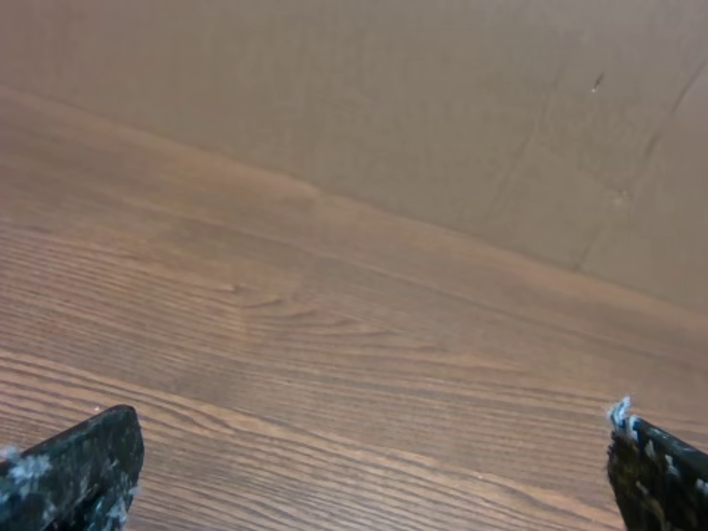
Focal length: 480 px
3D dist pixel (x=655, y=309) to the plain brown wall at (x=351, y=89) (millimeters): 483
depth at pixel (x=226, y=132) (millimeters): 604
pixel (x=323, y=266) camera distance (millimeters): 463
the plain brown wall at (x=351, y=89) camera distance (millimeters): 564
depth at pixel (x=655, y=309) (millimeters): 609
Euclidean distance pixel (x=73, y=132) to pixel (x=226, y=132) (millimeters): 165
